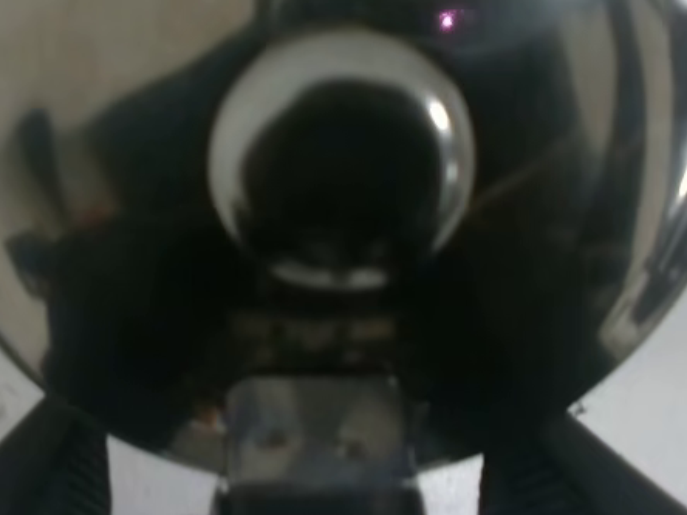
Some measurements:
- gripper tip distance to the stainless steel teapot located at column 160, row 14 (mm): 67
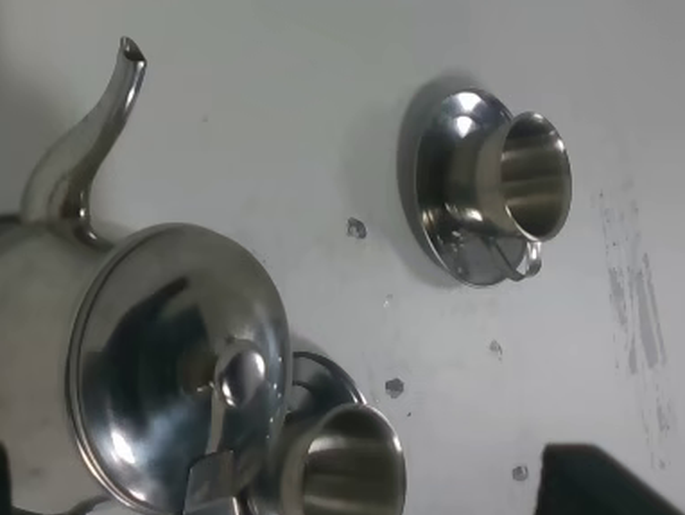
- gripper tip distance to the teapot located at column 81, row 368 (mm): 141
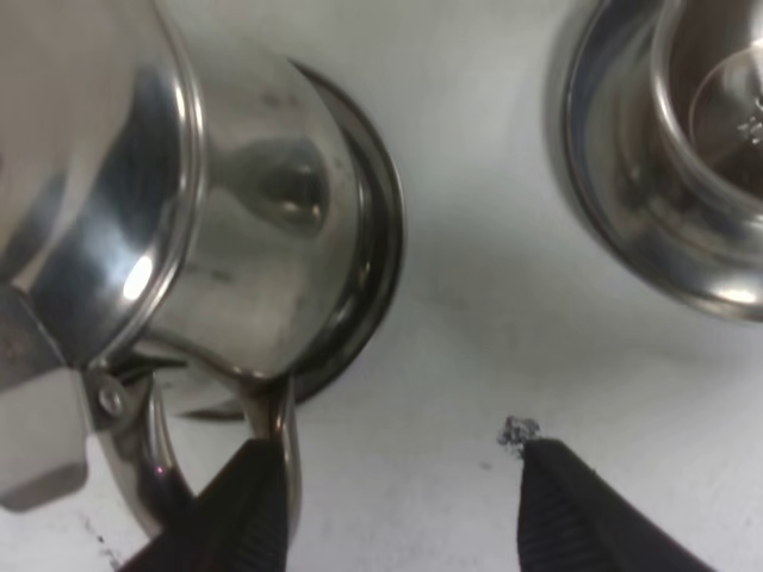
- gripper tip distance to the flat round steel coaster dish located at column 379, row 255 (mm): 66
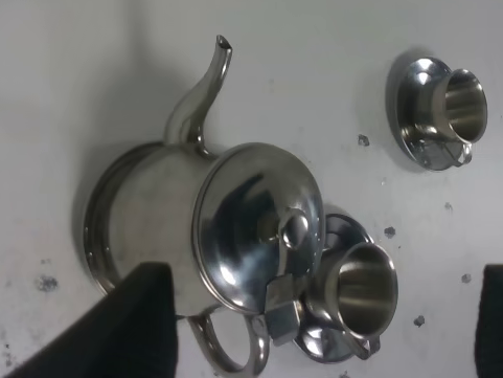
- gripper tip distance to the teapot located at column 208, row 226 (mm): 143
